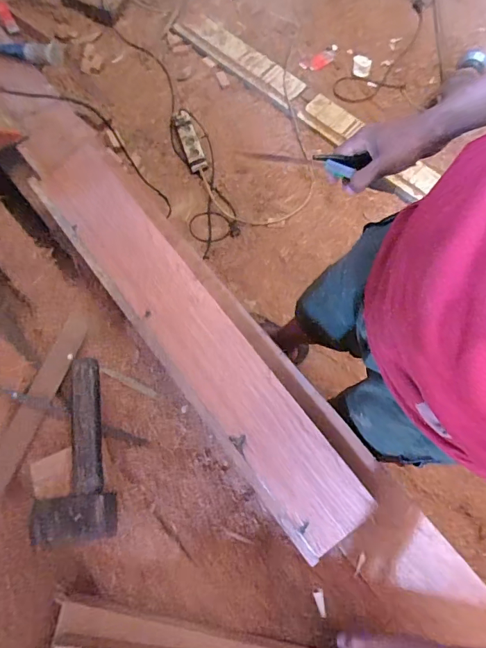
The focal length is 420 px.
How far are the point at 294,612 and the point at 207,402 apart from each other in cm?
31.3

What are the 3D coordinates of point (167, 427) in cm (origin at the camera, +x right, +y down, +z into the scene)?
(-12.5, 17.1, 69.4)

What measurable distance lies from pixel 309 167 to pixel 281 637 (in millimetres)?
1524

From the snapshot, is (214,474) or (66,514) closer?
(66,514)

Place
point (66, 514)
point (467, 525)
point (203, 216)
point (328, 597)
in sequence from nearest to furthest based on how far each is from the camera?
point (66, 514) < point (328, 597) < point (467, 525) < point (203, 216)

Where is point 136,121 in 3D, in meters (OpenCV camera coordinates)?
(-0.443, -0.845, 1.745)

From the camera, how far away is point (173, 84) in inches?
71.91

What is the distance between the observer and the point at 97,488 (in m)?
0.553

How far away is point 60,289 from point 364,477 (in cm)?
61.9

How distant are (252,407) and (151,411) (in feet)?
0.605

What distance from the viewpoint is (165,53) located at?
6.186ft

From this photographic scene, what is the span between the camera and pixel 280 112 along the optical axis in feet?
5.765

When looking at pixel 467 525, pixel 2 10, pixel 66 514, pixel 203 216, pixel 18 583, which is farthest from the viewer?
pixel 2 10

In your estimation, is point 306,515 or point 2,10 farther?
point 2,10

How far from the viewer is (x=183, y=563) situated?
0.591 metres

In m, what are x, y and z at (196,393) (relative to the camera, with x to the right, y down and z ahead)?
(-0.072, 0.105, 0.640)

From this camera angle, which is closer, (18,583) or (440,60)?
(18,583)

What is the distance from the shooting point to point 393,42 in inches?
76.97

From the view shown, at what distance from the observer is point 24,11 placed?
1868 mm

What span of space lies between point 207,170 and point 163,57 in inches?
25.75

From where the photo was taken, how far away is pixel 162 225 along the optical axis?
0.729 meters

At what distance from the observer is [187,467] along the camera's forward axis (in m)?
0.664

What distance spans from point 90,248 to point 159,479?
391 millimetres
